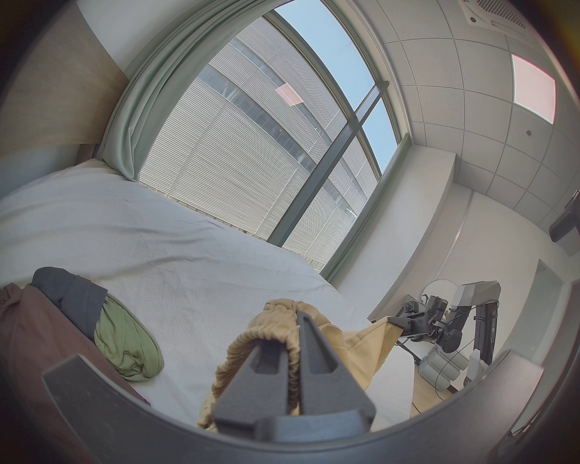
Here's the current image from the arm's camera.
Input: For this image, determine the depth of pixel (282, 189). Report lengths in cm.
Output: 143.9
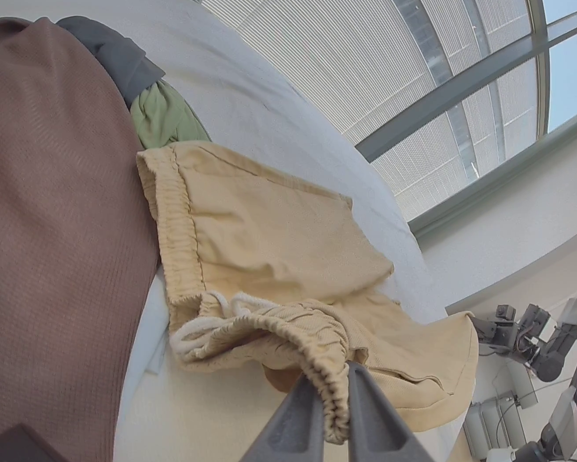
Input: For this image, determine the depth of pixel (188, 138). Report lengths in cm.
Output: 22.9
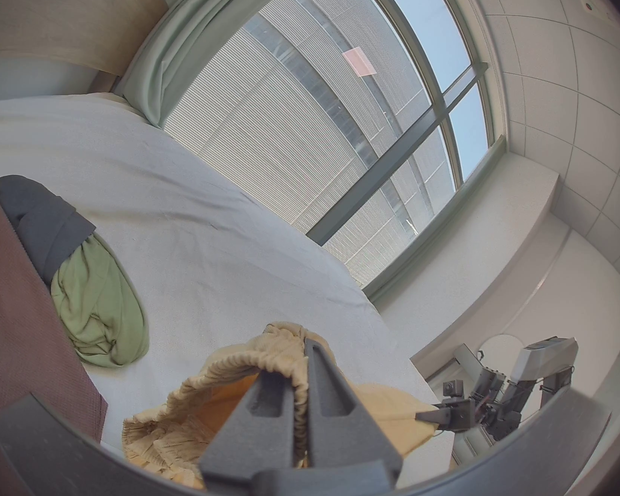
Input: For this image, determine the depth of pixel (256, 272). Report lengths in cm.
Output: 48.7
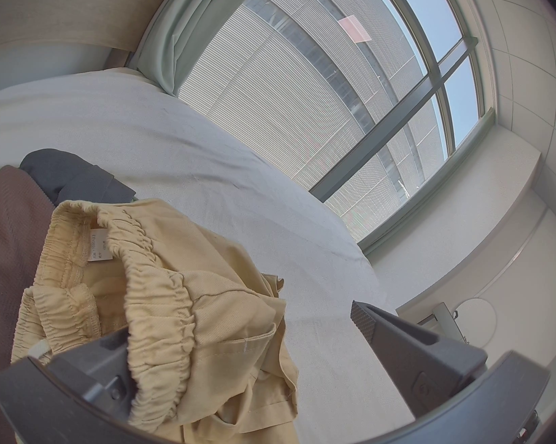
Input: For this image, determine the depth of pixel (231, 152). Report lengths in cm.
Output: 69.2
